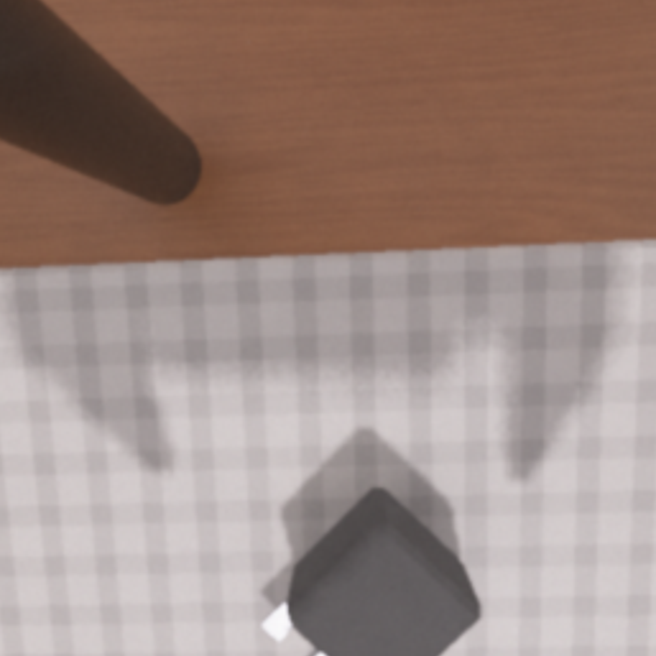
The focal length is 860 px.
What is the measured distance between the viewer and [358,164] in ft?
3.460

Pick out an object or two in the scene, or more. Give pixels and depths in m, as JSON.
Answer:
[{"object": "plug", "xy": [376, 601], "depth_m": 0.203}]

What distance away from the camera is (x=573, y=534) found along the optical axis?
244mm

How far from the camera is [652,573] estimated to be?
244 mm

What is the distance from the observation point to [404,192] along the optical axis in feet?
3.461
